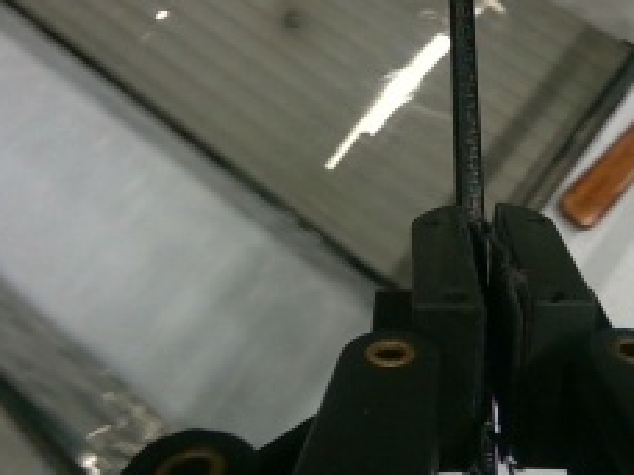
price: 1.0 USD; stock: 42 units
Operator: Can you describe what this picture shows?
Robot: A black robotic gripper holds a thin dark object upright over a pale surface, with a shiny grey-brown panel behind it and part of a brown, wooden-looking object at the right edge.
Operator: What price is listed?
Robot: The listed price is 1.0 USD.
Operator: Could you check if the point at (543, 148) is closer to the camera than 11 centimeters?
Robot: No.
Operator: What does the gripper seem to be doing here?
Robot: Holding a thin dark object
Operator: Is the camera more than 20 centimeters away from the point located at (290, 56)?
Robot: Yes.
